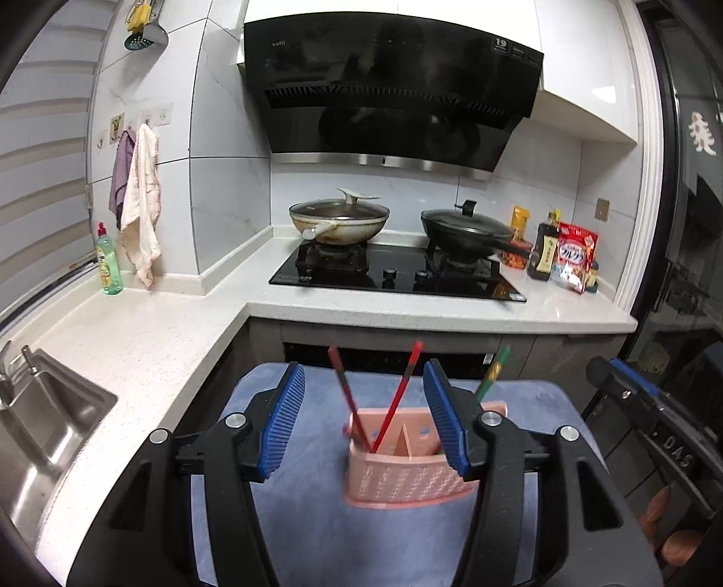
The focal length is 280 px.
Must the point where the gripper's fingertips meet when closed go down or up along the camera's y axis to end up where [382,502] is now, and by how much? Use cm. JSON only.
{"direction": "down", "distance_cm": 23.8}

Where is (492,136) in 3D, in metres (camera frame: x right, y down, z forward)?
(0.470, -0.567, 0.810)

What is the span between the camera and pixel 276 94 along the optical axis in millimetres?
703

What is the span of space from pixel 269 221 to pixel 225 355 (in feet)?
2.44

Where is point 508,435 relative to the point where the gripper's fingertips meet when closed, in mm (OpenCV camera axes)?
(43, 7, -65)

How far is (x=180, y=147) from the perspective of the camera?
0.49 metres

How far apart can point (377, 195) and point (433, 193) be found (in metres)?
0.23

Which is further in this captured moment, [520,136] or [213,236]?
[520,136]

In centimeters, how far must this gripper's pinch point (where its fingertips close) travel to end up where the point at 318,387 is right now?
39.2

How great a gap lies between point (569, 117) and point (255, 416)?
122.6 cm

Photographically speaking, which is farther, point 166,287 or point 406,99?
point 406,99

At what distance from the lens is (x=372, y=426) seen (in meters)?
0.28

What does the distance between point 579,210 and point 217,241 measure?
152.9cm

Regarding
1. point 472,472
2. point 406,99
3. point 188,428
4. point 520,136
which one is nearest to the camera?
point 472,472

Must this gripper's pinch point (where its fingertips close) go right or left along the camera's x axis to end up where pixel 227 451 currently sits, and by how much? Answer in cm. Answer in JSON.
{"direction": "left", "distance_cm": 3.8}

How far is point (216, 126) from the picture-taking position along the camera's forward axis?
0.58 meters

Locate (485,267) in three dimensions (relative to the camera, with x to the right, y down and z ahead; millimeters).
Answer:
(428, -88, 898)

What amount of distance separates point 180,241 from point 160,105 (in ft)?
1.23

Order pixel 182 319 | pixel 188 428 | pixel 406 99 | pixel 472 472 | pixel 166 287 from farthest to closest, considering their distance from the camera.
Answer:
pixel 406 99, pixel 166 287, pixel 182 319, pixel 188 428, pixel 472 472

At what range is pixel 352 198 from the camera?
81.4 cm

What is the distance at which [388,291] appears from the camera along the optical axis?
0.74m

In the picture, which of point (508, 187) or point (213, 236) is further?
point (508, 187)

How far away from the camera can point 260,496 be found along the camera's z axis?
281 mm

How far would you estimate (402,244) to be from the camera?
1143 mm

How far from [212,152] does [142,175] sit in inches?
7.90

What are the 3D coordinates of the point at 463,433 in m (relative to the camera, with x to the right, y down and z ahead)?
(0.031, 0.043, 0.073)

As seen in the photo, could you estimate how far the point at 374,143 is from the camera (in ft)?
3.00
